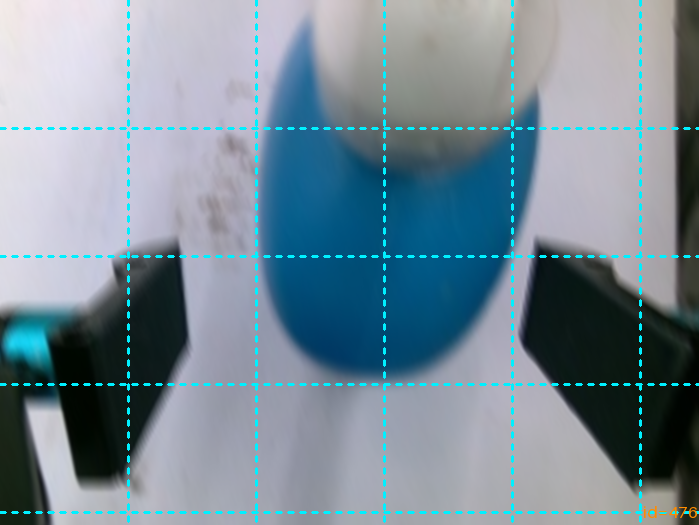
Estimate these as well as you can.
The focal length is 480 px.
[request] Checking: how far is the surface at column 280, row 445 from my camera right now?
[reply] Approximately 23.1 cm.
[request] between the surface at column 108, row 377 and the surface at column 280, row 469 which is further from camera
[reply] The surface at column 280, row 469.
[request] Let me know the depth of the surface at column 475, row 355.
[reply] Approximately 24.4 cm.
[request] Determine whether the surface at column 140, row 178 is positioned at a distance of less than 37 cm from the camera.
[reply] Yes.
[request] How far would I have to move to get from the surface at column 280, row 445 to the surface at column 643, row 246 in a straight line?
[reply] Approximately 21.3 cm.
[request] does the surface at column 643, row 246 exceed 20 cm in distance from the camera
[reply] Yes.
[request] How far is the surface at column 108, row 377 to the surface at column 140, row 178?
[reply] Approximately 21.0 cm.
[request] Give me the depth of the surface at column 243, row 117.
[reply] Approximately 26.2 cm.
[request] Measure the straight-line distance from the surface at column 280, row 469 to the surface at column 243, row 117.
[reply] Approximately 18.7 cm.
